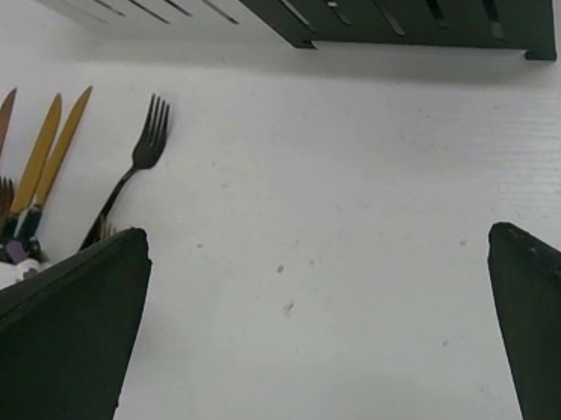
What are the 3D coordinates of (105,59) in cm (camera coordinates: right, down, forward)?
(-15.3, -13.2, 53.0)

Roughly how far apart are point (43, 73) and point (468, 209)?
406mm

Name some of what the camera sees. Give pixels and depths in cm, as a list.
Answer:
- containers (440,6): 31.5 cm
- dark fork (139,150): 49.5 cm

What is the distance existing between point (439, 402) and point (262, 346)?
12.7cm

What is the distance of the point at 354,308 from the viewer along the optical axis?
40.1 centimetres

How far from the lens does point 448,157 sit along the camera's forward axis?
1.260 ft

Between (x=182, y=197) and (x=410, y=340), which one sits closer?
(x=410, y=340)

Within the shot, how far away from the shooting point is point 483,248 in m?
0.368

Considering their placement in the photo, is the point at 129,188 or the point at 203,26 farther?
the point at 129,188

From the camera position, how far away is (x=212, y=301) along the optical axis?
0.451 metres

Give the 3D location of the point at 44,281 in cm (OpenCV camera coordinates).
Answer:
(-4.1, 1.2, 11.1)

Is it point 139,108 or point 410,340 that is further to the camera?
point 139,108

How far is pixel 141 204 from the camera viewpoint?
1.612 feet

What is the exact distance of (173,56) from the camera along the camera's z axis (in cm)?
49.7

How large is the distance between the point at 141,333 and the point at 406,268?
213mm

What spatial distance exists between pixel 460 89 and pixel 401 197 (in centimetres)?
8.2

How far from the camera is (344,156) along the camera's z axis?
0.417 m

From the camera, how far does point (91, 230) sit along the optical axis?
0.509 meters
